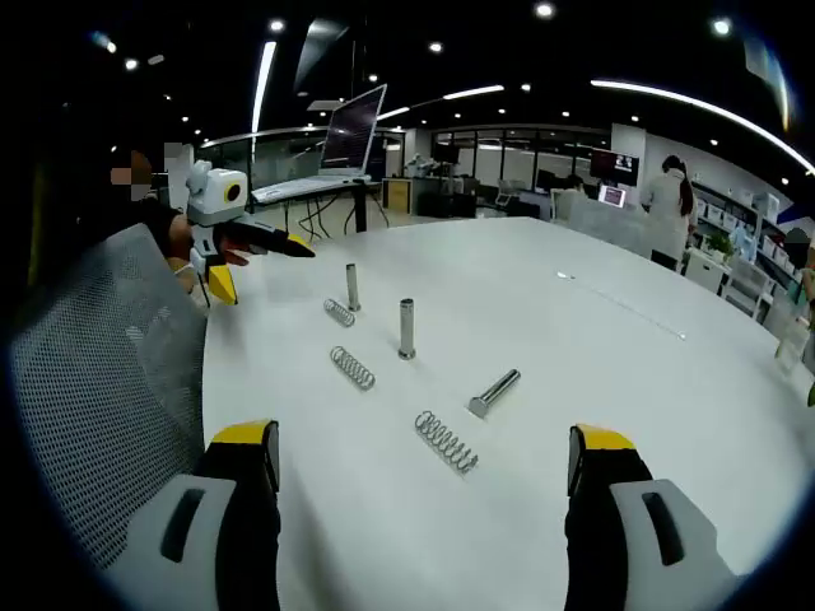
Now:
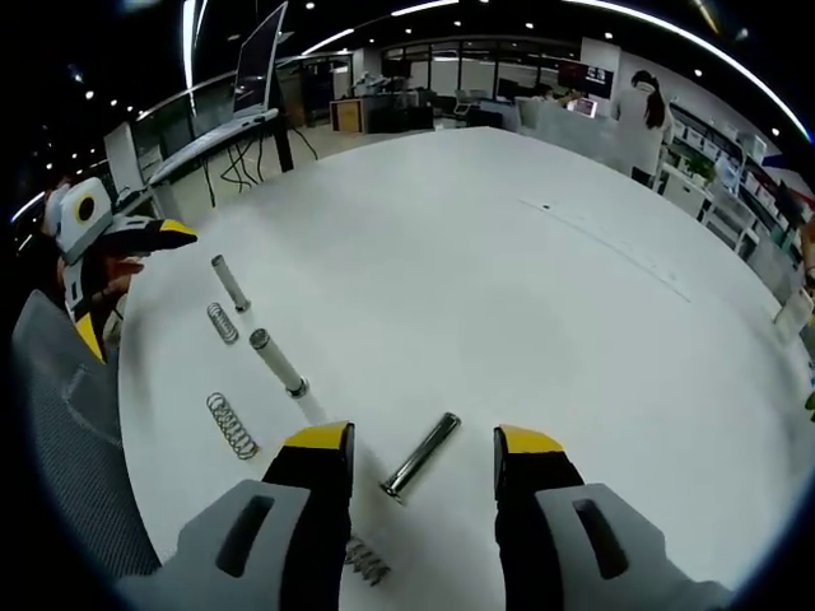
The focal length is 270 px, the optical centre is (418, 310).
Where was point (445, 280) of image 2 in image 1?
[503, 311]
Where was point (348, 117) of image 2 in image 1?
[397, 197]
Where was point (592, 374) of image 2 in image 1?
[603, 366]
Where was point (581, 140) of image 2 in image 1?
[610, 230]
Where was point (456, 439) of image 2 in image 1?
[517, 387]
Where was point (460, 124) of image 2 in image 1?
[500, 214]
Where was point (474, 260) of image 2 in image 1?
[521, 303]
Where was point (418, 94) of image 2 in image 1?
[463, 182]
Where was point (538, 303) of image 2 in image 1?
[565, 328]
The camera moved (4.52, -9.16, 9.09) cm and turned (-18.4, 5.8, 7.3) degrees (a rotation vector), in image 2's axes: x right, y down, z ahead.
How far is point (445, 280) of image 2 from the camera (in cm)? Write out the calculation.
Match in image 1: (503, 311)
Lens distortion: small
Corrected for the turn = (503, 311) rotated by (18.4, -5.8, -7.3) degrees = (471, 213)
Shift in y = 213 - 280 = -67 px
Pixels from centre = 213 - 310 = -97 px
Depth = (focal length * move down - pixels from centre * move ahead) / shift = (270 * (-9.16) - (-97) * 9.09) / (-67) = (-2473.2 - (-881.73)) / (-67) = -1591.47 / (-67) = 23.8 cm
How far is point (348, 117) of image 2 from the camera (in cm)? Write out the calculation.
Match in image 1: (397, 197)
Lens distortion: too large to triangulate
Depth: about 405.3 cm
